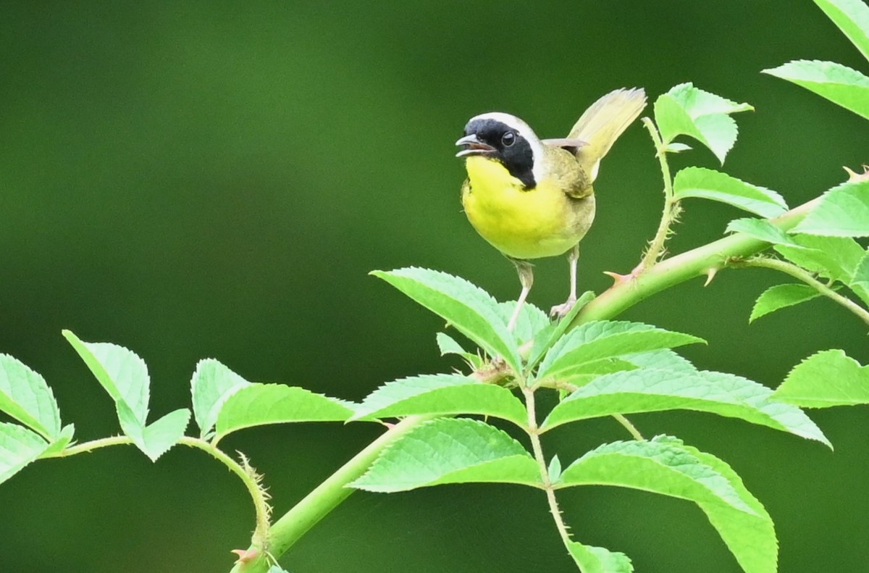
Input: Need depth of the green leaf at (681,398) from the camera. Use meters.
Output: 0.625 metres
